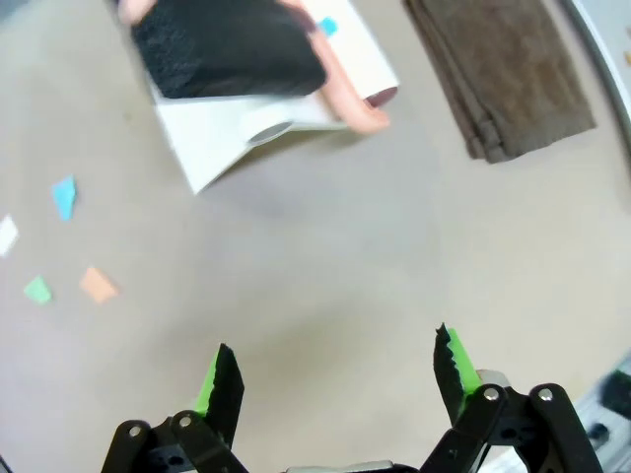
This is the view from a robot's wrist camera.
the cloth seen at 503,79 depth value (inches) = 10.1
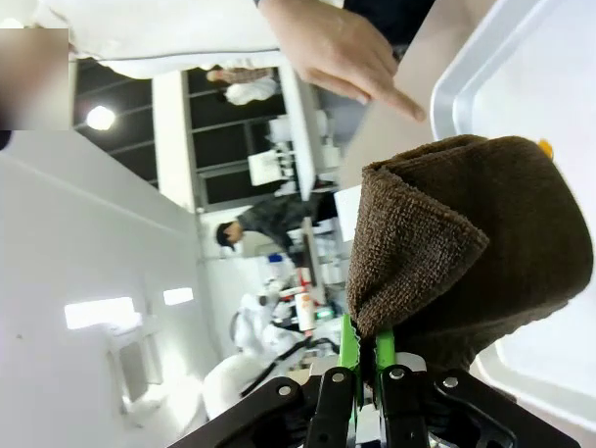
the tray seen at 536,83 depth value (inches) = 9.6
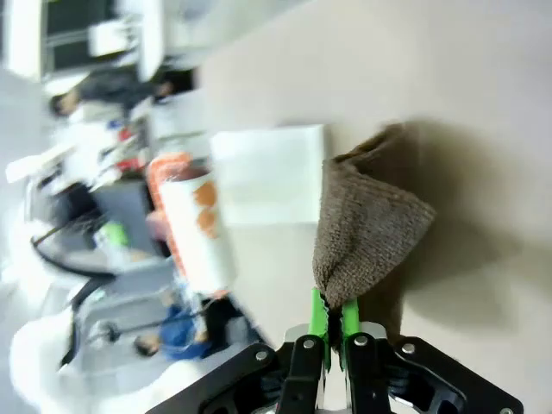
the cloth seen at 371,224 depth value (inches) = 5.2
